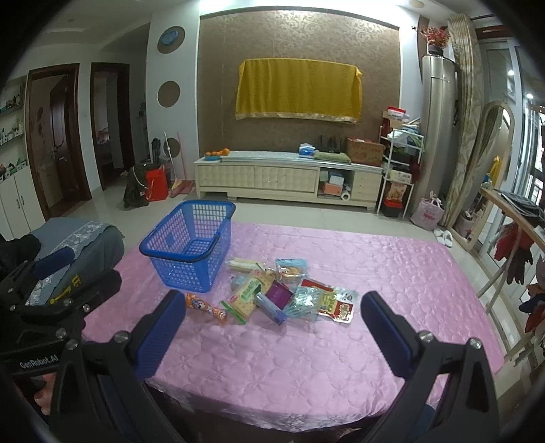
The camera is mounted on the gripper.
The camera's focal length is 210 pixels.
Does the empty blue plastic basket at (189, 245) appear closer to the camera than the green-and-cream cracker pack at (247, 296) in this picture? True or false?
false
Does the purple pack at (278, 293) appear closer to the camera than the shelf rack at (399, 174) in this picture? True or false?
true
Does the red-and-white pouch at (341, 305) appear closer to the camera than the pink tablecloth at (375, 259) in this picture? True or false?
true
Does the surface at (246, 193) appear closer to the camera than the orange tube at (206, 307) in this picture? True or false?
false
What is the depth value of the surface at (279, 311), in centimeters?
37.5 centimeters or so.
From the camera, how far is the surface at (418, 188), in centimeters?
Somewhere near 148.6 centimeters.
